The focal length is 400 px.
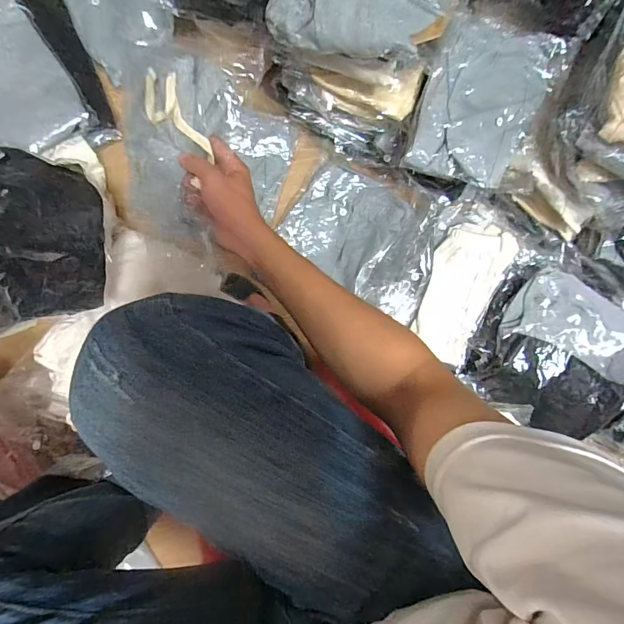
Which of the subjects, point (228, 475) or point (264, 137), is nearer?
point (228, 475)

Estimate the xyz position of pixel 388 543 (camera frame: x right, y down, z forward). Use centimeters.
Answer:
(5.7, 17.3, 30.0)

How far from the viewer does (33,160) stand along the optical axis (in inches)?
15.82

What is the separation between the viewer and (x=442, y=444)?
0.29 m

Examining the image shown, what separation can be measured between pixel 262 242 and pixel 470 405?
267mm

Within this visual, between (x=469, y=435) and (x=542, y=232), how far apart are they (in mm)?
566

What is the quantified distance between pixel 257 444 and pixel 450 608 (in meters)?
0.15

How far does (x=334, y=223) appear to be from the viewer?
742mm

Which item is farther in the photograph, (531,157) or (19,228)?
(531,157)

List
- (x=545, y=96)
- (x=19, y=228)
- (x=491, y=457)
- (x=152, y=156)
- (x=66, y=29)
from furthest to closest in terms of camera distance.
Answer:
(x=66, y=29)
(x=545, y=96)
(x=152, y=156)
(x=19, y=228)
(x=491, y=457)

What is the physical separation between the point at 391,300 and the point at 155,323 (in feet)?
1.65

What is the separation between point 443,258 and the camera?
27.18 inches

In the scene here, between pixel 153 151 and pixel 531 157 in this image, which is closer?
pixel 153 151

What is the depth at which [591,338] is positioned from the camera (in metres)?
0.67

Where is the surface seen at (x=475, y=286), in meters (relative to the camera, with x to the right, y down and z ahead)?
(0.286, -0.045, 0.704)

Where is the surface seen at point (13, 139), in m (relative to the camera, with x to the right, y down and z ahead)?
(-0.459, -0.265, 0.615)

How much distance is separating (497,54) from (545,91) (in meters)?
0.09

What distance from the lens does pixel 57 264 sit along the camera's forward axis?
46.3 centimetres

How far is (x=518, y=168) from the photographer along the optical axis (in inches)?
24.36

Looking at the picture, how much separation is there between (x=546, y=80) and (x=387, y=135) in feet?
0.78

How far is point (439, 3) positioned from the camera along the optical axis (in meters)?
0.45

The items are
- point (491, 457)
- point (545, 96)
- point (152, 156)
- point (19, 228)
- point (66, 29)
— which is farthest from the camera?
point (66, 29)

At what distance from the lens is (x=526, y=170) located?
2.020 ft
